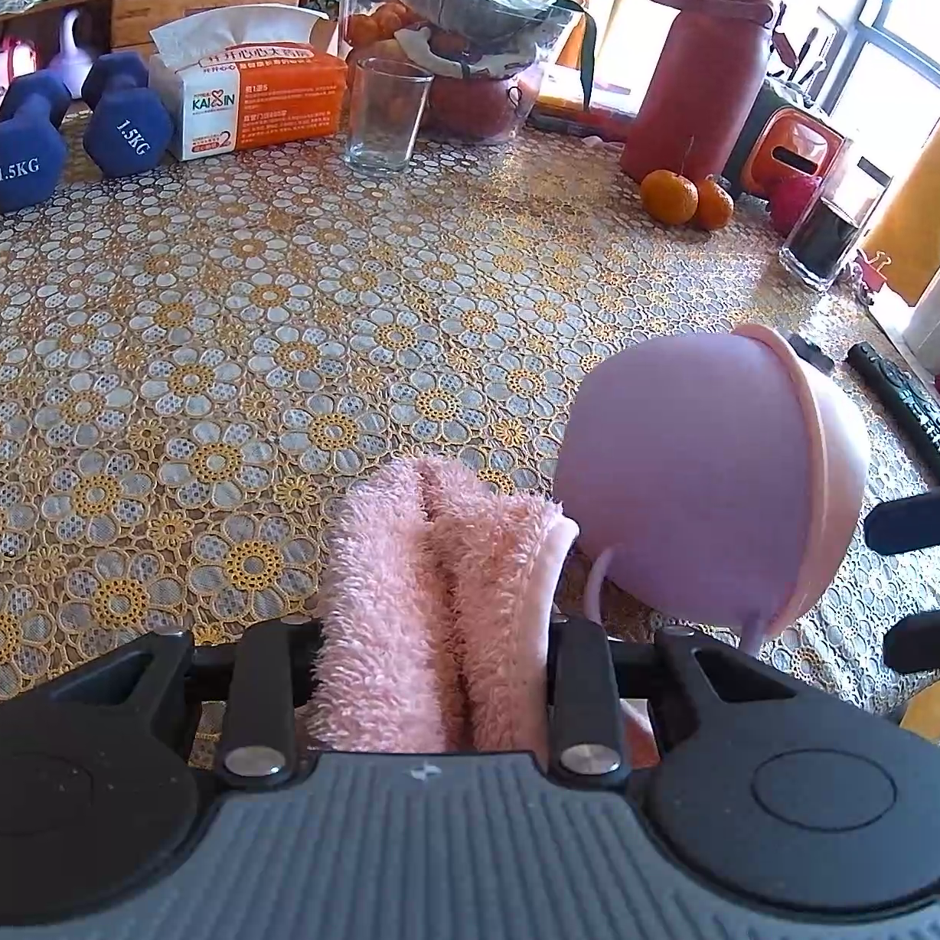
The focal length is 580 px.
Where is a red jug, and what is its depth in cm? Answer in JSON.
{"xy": [698, 76], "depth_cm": 39.0}
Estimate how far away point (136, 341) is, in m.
0.239
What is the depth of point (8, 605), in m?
0.156
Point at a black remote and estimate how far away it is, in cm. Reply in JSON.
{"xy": [912, 412], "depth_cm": 34.4}
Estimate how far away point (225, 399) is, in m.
0.230
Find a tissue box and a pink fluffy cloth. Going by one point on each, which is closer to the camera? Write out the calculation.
Tissue box: pixel (254, 99), depth ≈ 33.4 cm
Pink fluffy cloth: pixel (415, 596), depth ≈ 10.6 cm
Comparison: 10.6 < 33.4
Closer to the camera: pink fluffy cloth
